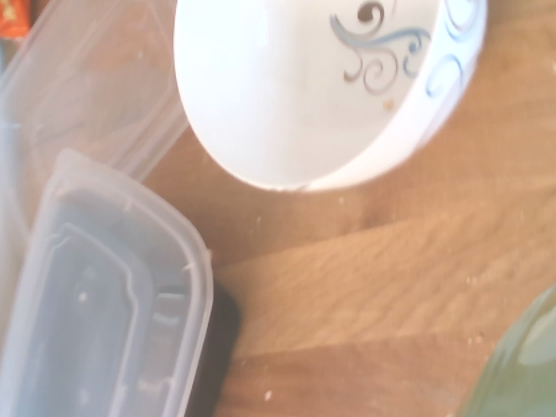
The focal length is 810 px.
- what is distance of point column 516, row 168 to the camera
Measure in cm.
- ~33.6 centimetres.
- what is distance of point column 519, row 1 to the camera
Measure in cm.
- ~33.6 centimetres.
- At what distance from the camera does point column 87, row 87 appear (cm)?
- ~53.6 centimetres.
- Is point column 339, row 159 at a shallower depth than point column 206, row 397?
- Yes.
